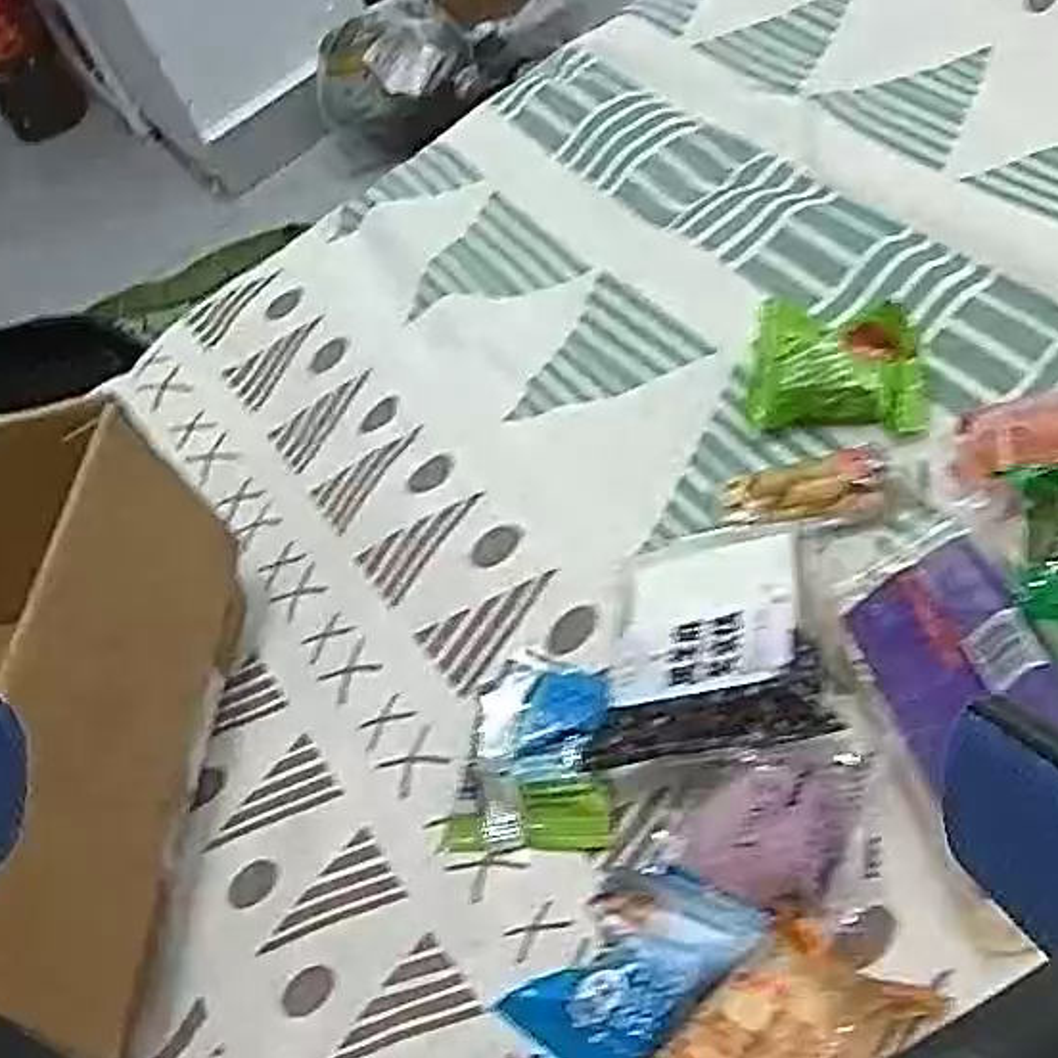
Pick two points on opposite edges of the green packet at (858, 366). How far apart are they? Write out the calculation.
Real size ≈ 5.5 cm
Edge pixels: (748, 365), (923, 368)
Size in the image = sqrt((923 - 748)^2 + (368 - 365)^2) = 175 px
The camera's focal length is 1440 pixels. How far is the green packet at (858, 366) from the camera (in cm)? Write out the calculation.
Depth = focal length * real size / size in the image = 1440 * 5.5 / 175 = 45.3 cm
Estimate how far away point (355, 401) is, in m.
0.536
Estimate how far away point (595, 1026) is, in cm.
29.7
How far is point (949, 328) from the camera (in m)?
0.451
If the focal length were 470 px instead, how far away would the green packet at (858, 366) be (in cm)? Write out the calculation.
Depth = focal length * real size / size in the image = 470 * 5.5 / 175 = 14.8 cm
